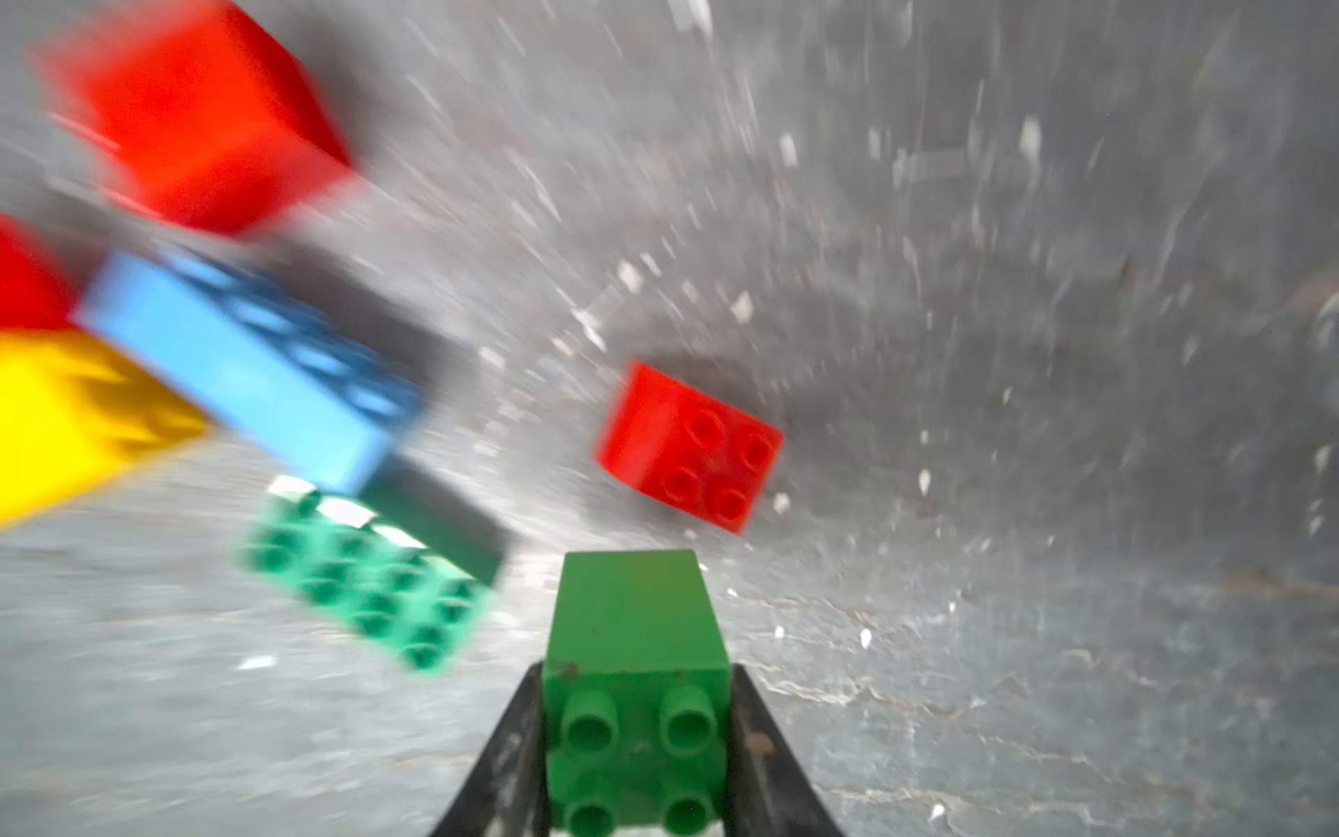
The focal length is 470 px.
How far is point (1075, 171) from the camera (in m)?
0.150
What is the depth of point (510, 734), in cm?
7.1
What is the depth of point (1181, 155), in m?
0.152
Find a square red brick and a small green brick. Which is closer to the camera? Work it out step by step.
Square red brick: at (690, 447), depth ≈ 13.3 cm
Small green brick: at (637, 616), depth ≈ 9.1 cm
Depths: 9.1 < 13.3
Closer to the camera: small green brick
